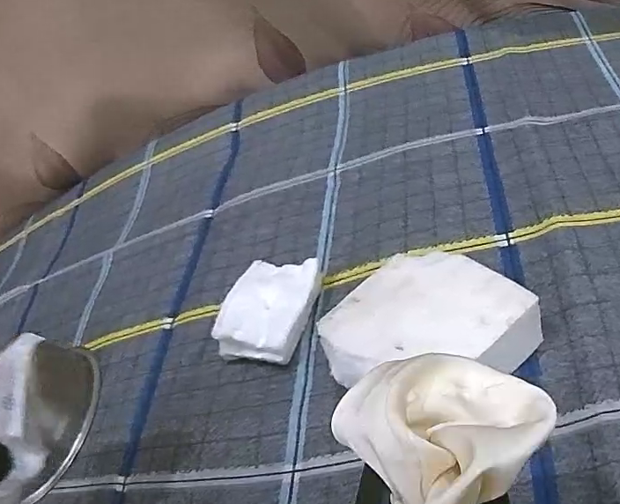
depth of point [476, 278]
20.8 cm
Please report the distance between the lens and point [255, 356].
26.7 cm
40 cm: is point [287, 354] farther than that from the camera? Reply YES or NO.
NO
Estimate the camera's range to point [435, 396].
11.5 cm
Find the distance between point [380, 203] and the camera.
32.8 cm
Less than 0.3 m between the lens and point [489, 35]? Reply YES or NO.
NO
